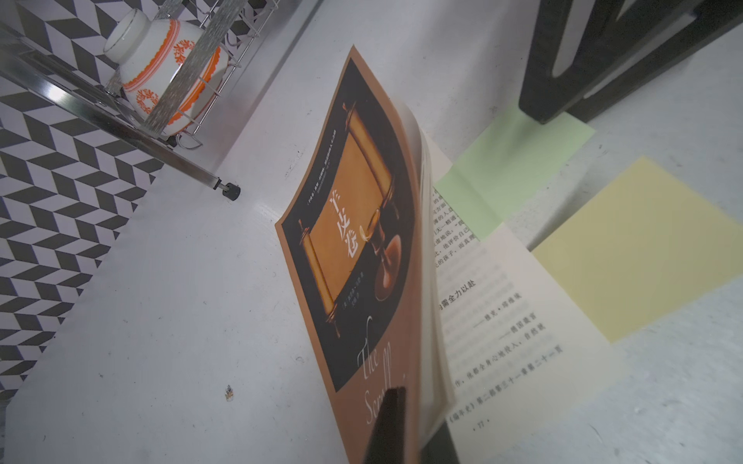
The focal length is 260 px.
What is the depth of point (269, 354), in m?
0.20
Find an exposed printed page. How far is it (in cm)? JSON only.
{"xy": [532, 360], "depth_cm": 12.7}
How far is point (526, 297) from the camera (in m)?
0.14
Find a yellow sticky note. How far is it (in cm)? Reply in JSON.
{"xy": [648, 247], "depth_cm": 11.8}
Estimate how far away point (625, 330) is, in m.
0.12
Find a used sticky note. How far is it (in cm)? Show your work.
Pixel: (519, 152)
Edges: (483, 131), (539, 187)
Size in pixels = sqrt((539 - 483)^2 + (187 - 131)^2) = 79 px
Actual size ≈ 5.0 cm
Distance from the camera = focal length * actual size / size in pixels = 260 * 5.0 / 79 = 16.5 cm
